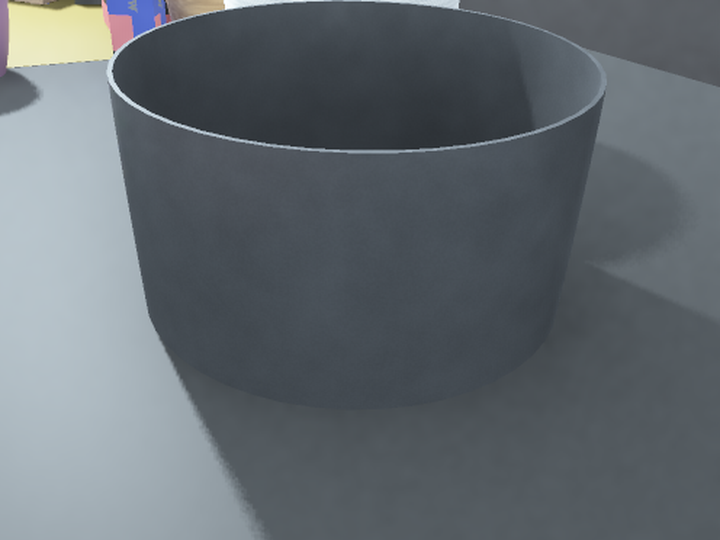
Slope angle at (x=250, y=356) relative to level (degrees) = 87
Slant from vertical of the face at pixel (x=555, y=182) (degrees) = 1
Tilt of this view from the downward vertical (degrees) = 59
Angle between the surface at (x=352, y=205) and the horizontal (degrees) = 89
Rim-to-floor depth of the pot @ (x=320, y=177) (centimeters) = 8.9
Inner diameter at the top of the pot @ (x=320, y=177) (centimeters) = 16.9
